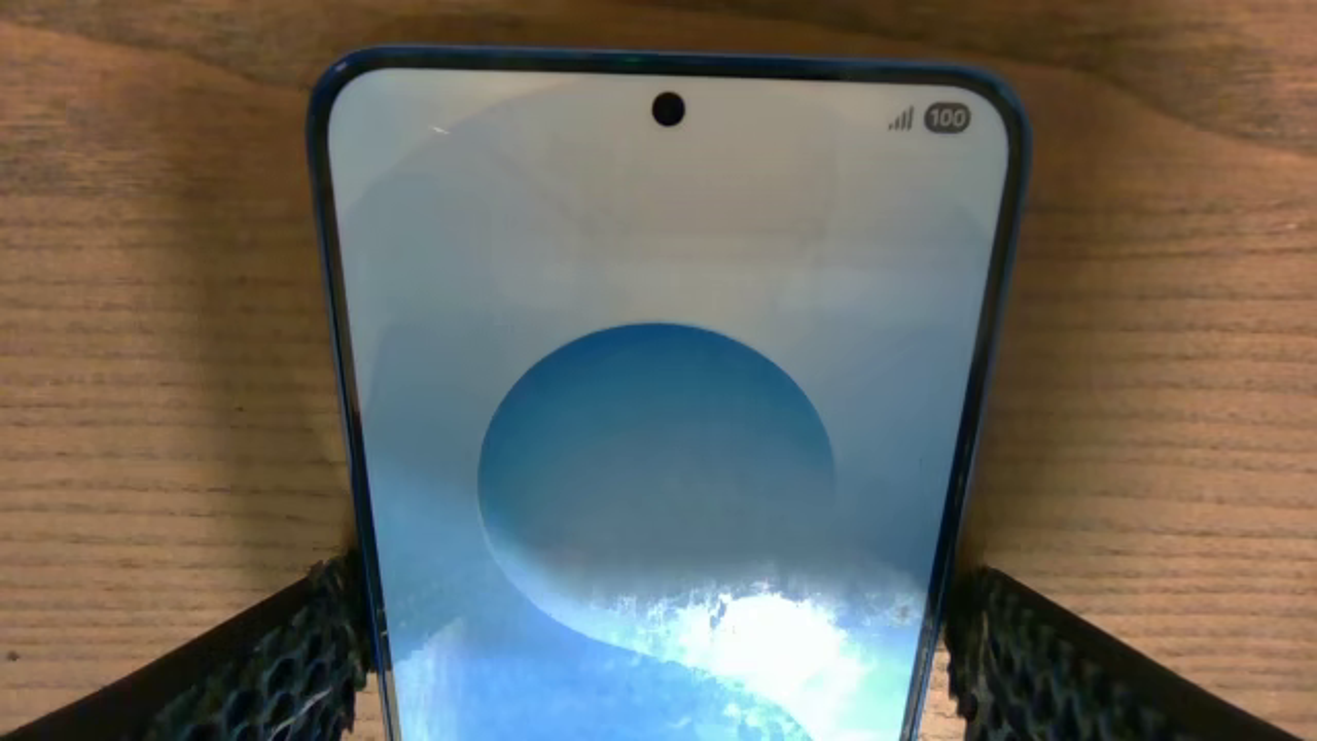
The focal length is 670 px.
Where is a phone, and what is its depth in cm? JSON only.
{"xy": [665, 248], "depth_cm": 7.6}
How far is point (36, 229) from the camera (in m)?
0.081
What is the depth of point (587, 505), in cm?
8.7
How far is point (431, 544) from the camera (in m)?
0.090
